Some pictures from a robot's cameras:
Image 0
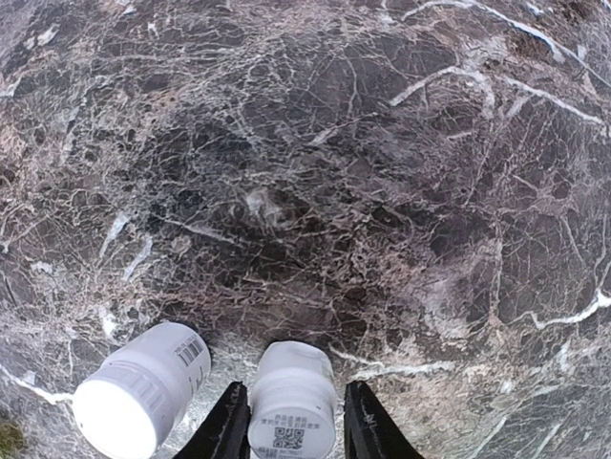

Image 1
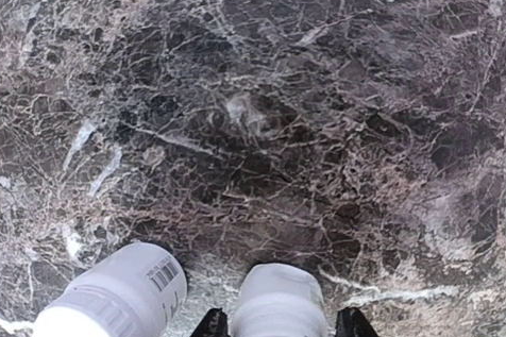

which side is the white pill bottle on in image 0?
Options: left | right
left
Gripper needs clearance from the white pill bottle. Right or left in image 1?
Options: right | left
right
